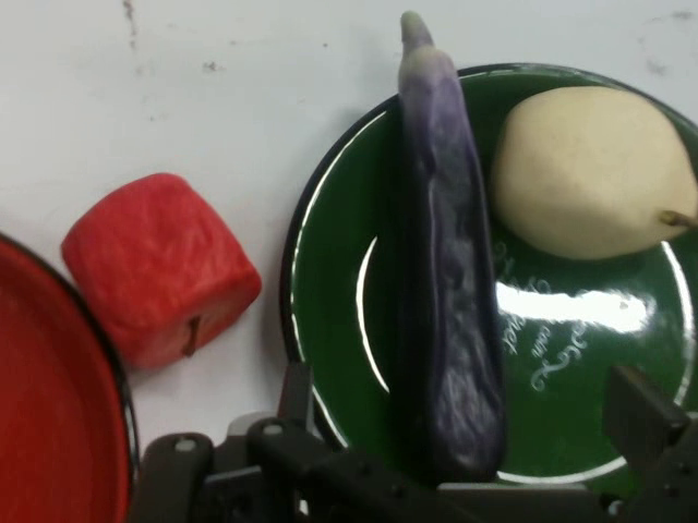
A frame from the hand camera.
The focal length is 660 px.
Operator: If you measured straight from the spot at 212,246 to the eggplant located at 445,272 with a ruler, what would you get (cm)?
Robot: 9.2
Operator: How far away from the viewer does the spot at 44,409 sit (cm)?
Robot: 27.2
Operator: Is the separation between the eggplant located at 445,272 and the camera under 10 cm? (yes/no)
Robot: No
Operator: Find the distance between the spot at 482,146 and the spot at 620,17. (in cm)
Robot: 13.1
Operator: Is the spot at 482,146 set back farther from the camera than the spot at 620,17? (yes/no)
Robot: No
